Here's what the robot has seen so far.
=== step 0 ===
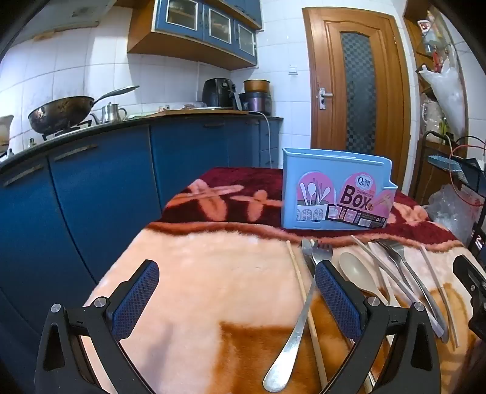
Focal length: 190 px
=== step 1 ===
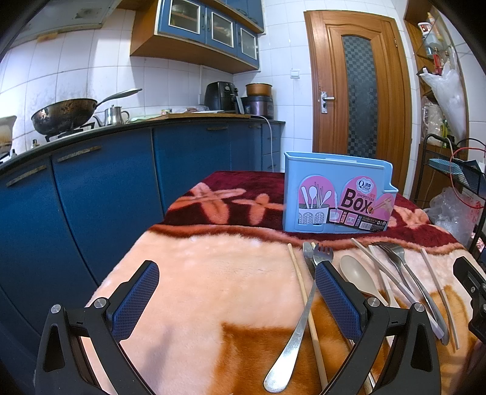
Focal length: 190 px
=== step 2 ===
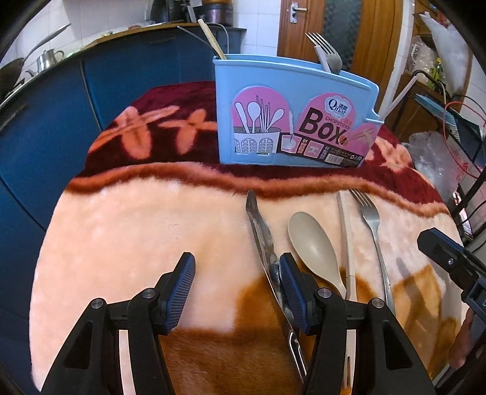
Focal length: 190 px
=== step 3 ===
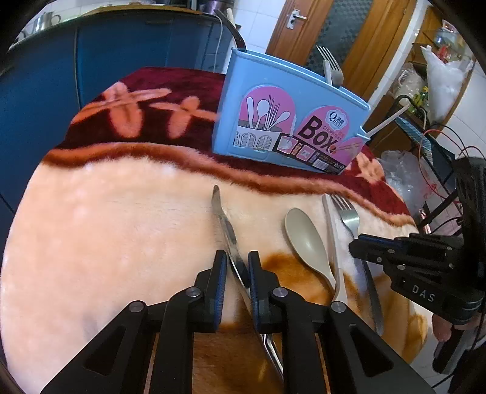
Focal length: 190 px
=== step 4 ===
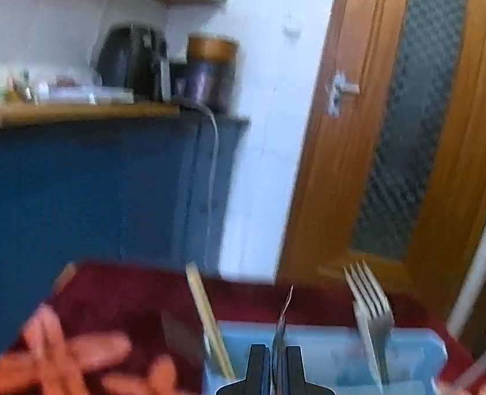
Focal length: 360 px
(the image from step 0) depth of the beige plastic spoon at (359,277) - 6.0 in.
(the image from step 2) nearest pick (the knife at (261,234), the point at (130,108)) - The knife at (261,234).
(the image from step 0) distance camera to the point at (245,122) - 42.1 in.
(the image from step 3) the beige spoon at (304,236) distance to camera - 5.6 in.
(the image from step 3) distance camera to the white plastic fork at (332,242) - 5.9 in.
